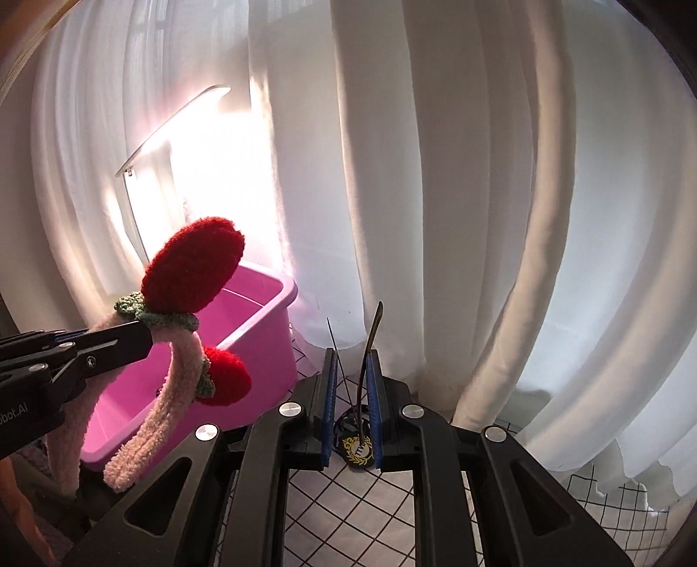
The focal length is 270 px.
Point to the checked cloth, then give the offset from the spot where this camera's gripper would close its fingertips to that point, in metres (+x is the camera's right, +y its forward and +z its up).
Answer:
(305,524), offset (-0.057, 0.117, -0.249)

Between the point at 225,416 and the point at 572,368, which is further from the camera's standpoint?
the point at 225,416

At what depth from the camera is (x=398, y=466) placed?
0.219ft

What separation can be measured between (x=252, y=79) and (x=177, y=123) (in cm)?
18.1

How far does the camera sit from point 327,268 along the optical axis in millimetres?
328

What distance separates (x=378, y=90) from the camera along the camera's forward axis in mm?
172

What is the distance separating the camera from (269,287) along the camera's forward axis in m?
0.377

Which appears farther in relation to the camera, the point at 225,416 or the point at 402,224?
the point at 225,416

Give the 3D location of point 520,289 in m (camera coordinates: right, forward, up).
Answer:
(0.130, 0.175, 0.006)

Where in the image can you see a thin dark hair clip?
(377, 318)

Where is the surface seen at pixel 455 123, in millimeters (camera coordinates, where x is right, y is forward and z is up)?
(84, 169, 139)

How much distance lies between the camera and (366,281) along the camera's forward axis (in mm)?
281

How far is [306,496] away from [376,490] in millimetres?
92

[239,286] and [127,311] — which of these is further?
[239,286]

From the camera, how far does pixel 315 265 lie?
1.071 ft

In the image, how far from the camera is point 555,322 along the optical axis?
0.230 meters

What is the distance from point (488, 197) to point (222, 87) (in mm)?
335

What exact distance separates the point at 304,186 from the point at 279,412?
0.247 m

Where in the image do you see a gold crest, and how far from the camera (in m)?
(360, 449), 0.326 m

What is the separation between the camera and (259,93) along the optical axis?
0.702ft
